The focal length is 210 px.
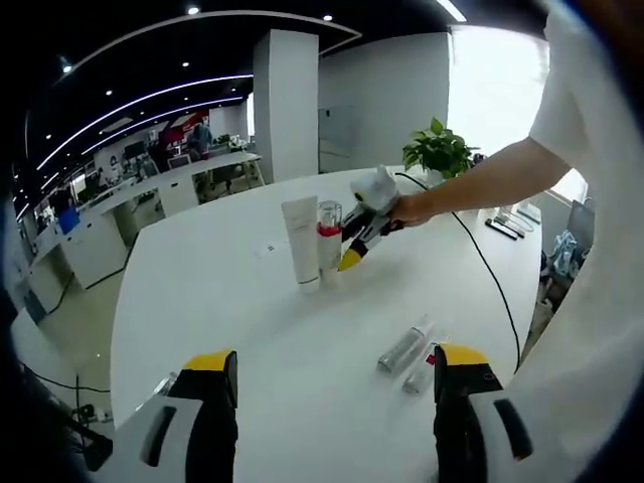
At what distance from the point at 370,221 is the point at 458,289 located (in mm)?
245

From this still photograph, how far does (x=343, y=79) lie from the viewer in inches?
97.11

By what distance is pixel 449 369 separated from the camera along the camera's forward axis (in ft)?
0.258

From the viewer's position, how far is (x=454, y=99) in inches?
61.39

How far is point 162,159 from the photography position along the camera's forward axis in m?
2.594

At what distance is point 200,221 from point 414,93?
2624mm

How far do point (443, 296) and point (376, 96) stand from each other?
9.621 feet

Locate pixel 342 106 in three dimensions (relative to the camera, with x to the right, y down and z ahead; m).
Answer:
(0.167, -2.314, 2.717)

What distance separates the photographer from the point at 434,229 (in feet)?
2.051

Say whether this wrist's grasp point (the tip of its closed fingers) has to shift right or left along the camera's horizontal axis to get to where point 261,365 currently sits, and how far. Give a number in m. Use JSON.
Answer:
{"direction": "left", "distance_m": 0.104}

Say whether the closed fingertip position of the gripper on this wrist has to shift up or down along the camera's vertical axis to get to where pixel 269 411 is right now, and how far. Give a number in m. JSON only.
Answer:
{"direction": "down", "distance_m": 0.157}

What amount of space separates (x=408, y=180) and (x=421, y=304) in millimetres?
927

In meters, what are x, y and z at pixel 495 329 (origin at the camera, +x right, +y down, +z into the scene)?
(0.319, 0.145, 0.305)

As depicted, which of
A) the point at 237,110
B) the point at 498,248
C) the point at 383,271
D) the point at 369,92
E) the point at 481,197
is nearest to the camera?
the point at 481,197

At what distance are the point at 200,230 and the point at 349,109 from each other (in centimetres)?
301.6

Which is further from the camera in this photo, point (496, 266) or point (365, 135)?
point (365, 135)

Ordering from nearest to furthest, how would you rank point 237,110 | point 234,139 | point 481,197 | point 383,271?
1. point 481,197
2. point 383,271
3. point 234,139
4. point 237,110

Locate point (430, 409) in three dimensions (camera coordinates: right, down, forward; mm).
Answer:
(135, 211, 212)

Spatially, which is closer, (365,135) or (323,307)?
(323,307)

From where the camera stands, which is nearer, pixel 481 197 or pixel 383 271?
pixel 481 197

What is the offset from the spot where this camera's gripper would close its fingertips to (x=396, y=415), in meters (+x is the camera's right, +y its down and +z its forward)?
(0.088, 0.160, 0.089)

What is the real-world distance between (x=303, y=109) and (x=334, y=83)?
42.05 inches

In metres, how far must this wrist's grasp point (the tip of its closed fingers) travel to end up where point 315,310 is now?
0.254

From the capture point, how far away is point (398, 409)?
8.66 inches

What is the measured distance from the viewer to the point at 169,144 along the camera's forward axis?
299.5 cm

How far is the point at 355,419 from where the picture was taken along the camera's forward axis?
0.699ft

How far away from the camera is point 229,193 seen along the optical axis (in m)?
2.810
